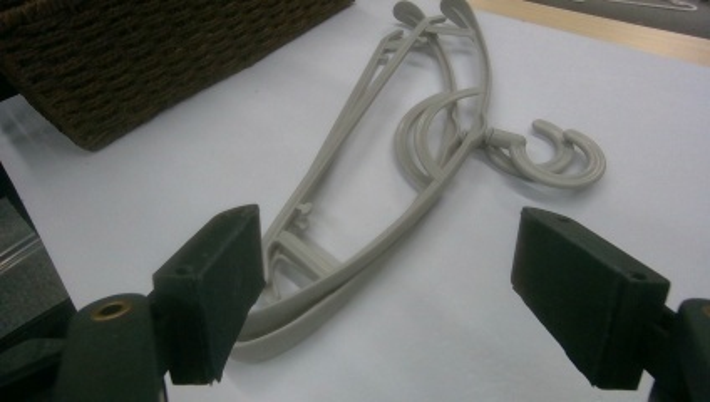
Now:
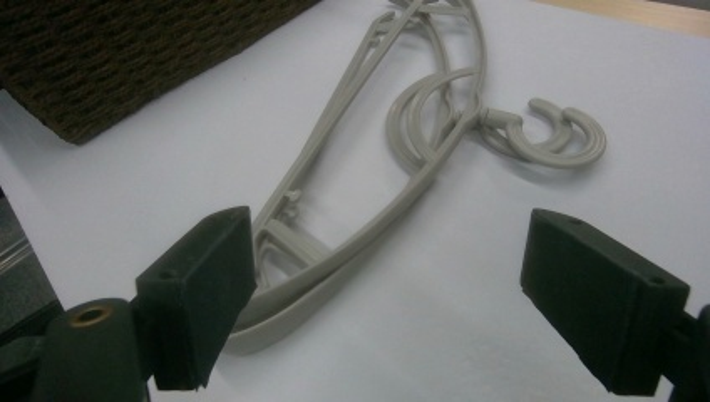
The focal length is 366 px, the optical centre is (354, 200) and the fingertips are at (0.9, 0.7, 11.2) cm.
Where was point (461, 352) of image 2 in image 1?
[464, 364]
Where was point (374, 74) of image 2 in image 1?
[383, 91]
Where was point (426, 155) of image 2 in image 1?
[432, 172]
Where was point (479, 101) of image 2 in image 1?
[484, 121]
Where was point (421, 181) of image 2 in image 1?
[428, 198]
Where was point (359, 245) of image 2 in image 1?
[368, 258]
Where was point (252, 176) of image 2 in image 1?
[263, 188]
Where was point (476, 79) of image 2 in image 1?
[481, 99]
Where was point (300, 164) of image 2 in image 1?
[311, 178]
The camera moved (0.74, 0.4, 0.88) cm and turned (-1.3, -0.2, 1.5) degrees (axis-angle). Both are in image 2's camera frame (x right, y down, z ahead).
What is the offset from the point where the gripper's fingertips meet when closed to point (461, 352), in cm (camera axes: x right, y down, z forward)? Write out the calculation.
Same point in image 1: (464, 364)
Lens distortion: small
With the camera's turn undone = (464, 364) rotated by (1.3, 0.2, -1.5) degrees = (468, 351)
Shift in x = 468 − 461 = 7 px, too small to triangulate
Depth ≈ 18.5 cm
Right of the camera = (x − centre x) × depth / focal length = (461 − 354) × 18.5 / 366 = 5.4 cm
Down from the camera = (y − centre y) × depth / focal length = (352 − 200) × 18.5 / 366 = 7.7 cm
From the fingertips = (right, down, depth) − fingertips = (5.4, 7.7, 18.5) − (0.9, 0.7, 11.2) = (4.5, 7.0, 7.3) cm
Between the fingers? no
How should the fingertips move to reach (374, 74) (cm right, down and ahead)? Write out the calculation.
Same point in image 1: (383, 91)
Lens distortion: small
With the camera's turn undone = (383, 91) rotated by (1.3, 0.2, -1.5) degrees = (382, 81)
Shift in x = 382 − 374 = 8 px, too small to triangulate
Depth ≈ 34.5 cm
Right of the camera = (x − centre x) × depth / focal length = (374 − 354) × 34.5 / 366 = 1.9 cm
Down from the camera = (y − centre y) × depth / focal length = (74 − 200) × 34.5 / 366 = -11.9 cm
From the fingertips = (right, down, depth) − fingertips = (1.9, -11.9, 34.5) − (0.9, 0.7, 11.2) = (1.0, -12.6, 23.3) cm
Between the fingers? no
